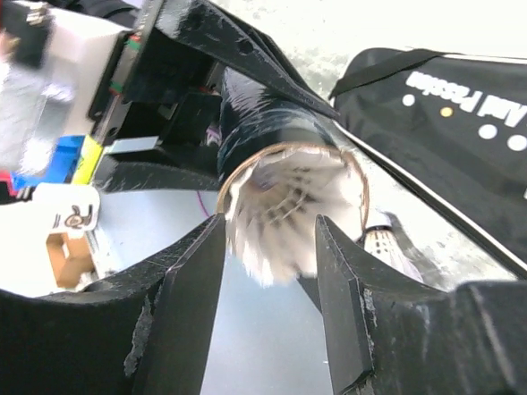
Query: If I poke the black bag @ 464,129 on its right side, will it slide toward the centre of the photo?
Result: yes
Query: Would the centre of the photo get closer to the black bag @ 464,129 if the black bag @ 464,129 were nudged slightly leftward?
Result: yes
